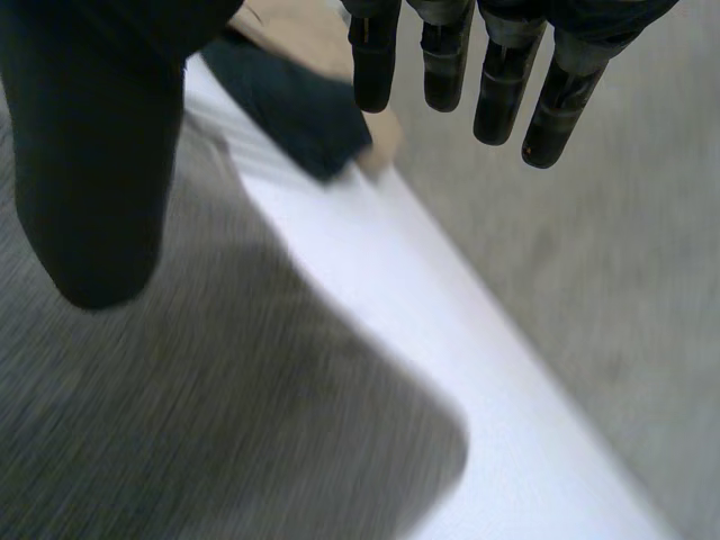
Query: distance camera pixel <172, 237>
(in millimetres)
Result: About 249 mm.
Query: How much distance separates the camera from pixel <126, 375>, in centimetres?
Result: About 17.9 cm.
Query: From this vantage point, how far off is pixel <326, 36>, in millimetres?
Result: About 535 mm.
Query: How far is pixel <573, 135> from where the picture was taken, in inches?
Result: About 24.2 in.
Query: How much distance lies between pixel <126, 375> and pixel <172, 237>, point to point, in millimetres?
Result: About 93 mm.
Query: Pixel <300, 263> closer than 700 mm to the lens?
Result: Yes.
